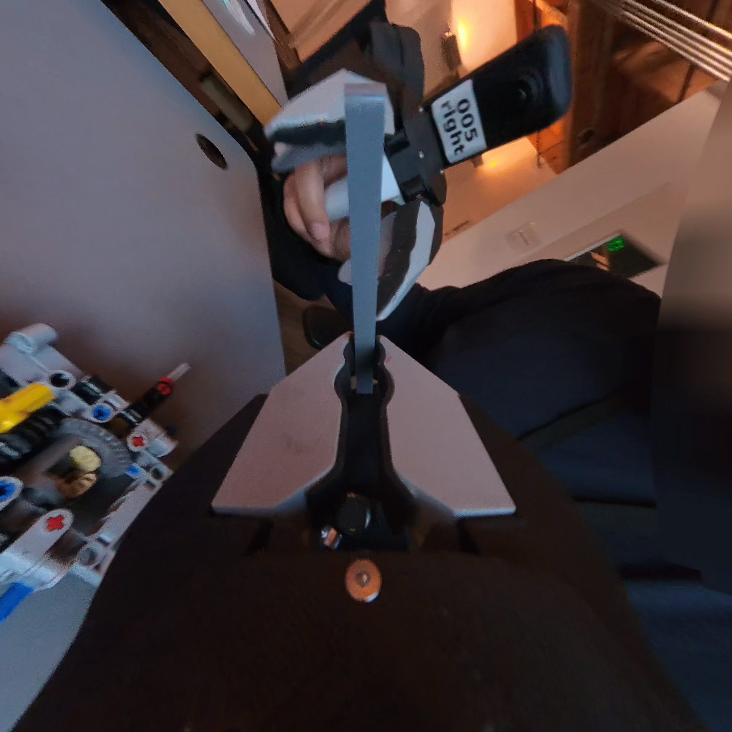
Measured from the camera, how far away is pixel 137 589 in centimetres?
5.2

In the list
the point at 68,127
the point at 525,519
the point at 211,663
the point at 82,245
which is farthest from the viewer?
the point at 68,127

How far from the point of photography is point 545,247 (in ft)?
8.31

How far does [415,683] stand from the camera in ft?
0.13

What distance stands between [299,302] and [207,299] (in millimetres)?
1678

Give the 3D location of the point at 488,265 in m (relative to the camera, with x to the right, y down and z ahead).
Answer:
(1.086, -0.897, 2.730)

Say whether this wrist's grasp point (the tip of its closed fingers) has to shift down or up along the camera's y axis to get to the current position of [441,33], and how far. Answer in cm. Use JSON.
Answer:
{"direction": "up", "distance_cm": 470.6}

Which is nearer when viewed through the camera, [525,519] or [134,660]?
[134,660]

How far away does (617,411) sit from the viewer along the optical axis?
232 mm

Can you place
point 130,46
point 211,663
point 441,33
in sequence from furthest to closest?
point 441,33 > point 130,46 > point 211,663

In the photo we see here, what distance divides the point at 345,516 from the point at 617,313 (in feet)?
0.96

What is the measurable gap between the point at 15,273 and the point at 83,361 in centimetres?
4.4

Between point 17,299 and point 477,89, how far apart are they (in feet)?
0.86

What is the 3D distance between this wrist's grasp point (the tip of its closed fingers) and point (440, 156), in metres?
0.17

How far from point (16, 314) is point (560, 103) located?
28.4 centimetres

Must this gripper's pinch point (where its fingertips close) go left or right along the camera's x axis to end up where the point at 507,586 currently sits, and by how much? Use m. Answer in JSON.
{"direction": "right", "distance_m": 0.023}

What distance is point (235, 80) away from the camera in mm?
328

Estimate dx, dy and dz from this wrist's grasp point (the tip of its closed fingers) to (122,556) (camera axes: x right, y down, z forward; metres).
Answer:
(-0.045, 0.050, -0.096)

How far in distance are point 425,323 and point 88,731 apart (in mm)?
402

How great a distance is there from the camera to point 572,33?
314.5 cm

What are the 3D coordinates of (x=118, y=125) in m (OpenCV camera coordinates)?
(-0.176, -0.171, 0.218)

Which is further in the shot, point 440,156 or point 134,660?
point 440,156

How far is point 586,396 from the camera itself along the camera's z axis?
249 mm

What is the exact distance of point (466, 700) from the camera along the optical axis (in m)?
0.04

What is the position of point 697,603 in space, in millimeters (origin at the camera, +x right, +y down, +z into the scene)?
(190, 136, 176)

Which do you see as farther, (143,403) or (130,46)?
(130,46)

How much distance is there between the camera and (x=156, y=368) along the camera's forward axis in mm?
165
